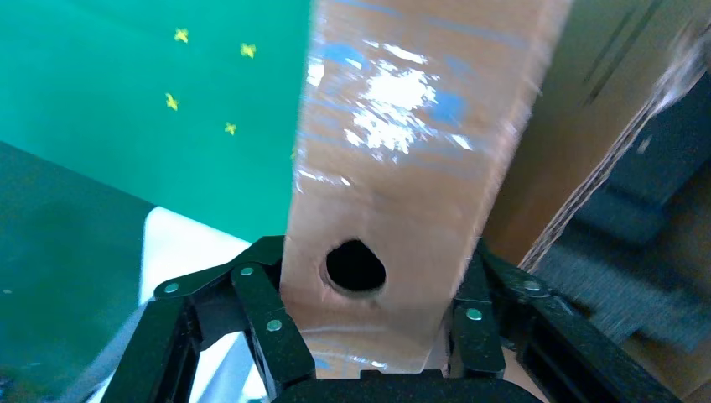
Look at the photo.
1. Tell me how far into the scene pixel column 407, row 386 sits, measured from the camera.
71mm
